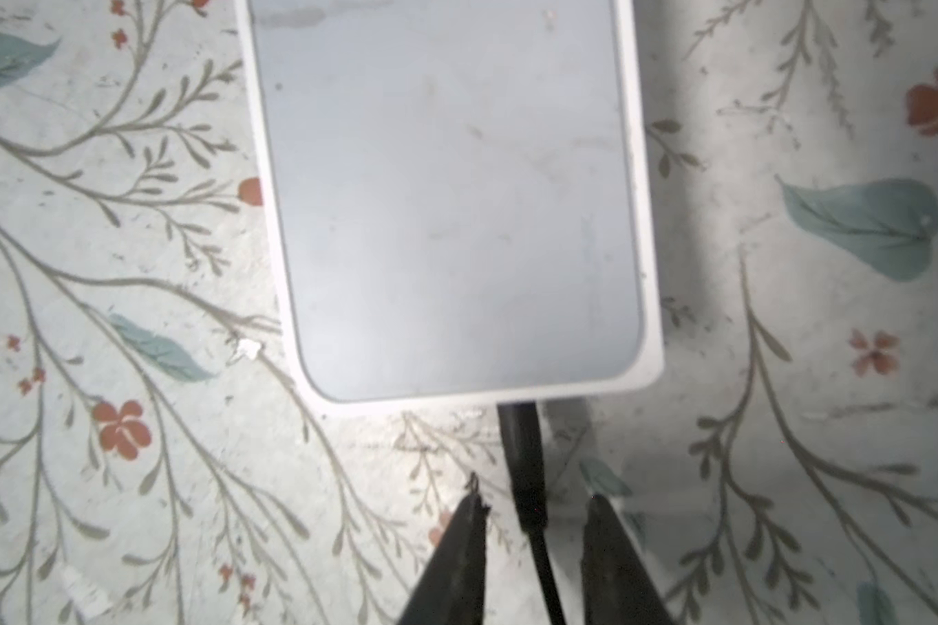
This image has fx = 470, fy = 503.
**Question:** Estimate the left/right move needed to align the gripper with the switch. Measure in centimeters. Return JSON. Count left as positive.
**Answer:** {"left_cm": 1.5}

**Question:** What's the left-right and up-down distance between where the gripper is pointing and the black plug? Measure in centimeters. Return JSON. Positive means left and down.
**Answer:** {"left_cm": 0.2, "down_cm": -1.3}

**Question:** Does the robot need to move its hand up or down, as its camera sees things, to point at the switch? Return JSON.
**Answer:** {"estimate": "up"}

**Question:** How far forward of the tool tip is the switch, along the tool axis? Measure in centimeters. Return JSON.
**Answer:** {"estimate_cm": 2.2}

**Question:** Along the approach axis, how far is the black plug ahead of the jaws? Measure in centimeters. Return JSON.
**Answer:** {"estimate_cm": 0.8}

